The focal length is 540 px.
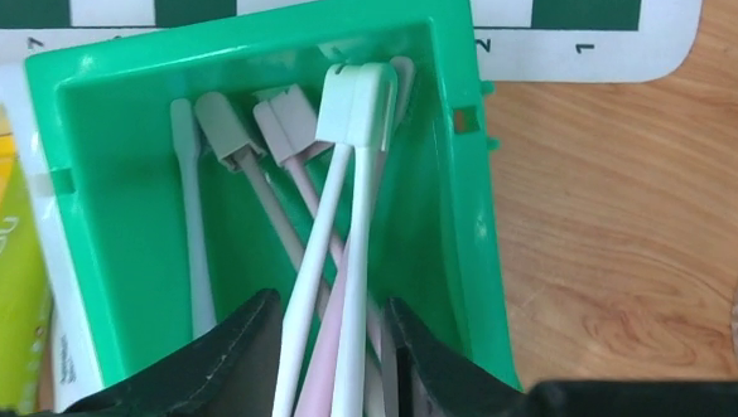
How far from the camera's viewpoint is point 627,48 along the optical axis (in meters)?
0.20

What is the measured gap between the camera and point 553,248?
8.51 inches

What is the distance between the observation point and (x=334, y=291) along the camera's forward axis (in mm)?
181

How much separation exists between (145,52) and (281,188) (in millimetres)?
82

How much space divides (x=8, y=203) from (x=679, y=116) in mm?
259

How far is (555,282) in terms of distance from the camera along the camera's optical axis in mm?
218

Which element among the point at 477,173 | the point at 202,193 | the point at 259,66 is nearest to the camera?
the point at 477,173

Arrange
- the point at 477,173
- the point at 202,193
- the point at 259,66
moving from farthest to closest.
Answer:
the point at 202,193 > the point at 259,66 > the point at 477,173

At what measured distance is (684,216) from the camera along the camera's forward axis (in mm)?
209

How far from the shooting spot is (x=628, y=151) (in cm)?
20.8

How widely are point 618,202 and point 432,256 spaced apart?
0.07 m

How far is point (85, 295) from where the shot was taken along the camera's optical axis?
15.3 cm

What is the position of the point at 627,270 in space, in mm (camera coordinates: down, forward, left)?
(24, 214, -101)

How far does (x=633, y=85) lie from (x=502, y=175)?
57 millimetres

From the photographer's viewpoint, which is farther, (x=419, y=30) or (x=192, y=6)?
(x=192, y=6)

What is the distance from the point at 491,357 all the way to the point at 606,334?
0.322 feet

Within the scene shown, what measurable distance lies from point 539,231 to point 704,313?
72 mm

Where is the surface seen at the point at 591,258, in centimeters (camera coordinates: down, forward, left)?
(2.0, 21.5, -8.7)

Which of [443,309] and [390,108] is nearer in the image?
[390,108]

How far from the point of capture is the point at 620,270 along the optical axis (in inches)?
8.44

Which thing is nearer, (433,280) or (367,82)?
(367,82)

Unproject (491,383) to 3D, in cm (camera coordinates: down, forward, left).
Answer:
(2.7, 8.3, -1.9)

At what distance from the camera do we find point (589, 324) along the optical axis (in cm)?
21.9
